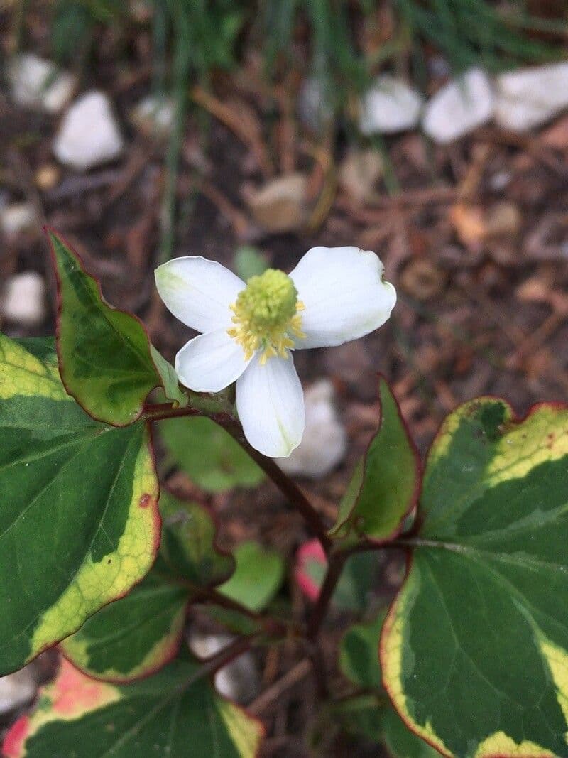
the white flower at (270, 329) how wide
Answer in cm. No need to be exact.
3 cm
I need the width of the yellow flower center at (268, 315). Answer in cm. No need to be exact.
1 cm
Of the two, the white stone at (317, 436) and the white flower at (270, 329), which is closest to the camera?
The white flower
